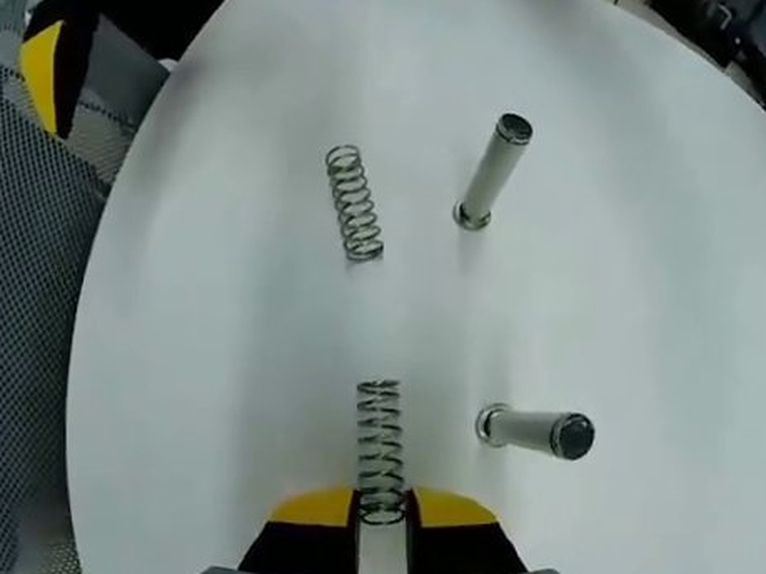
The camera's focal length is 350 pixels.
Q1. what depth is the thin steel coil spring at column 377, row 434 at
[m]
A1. Its depth is about 0.126 m.

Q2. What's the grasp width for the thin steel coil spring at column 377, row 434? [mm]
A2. About 16 mm across.

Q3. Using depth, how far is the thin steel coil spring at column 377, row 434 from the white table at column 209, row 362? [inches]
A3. It's about 2.8 in.

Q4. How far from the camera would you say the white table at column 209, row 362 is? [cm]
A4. Estimated at 13.2 cm.

